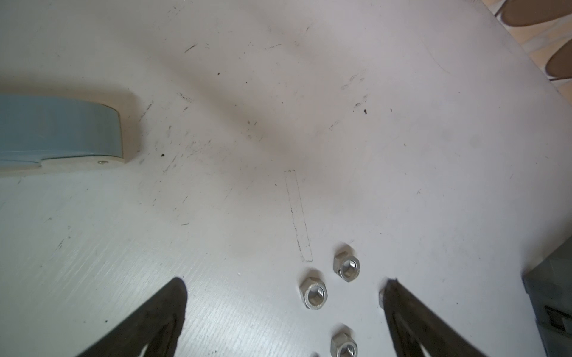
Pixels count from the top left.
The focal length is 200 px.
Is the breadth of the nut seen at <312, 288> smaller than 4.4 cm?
yes
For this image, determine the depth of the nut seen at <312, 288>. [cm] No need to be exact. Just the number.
20
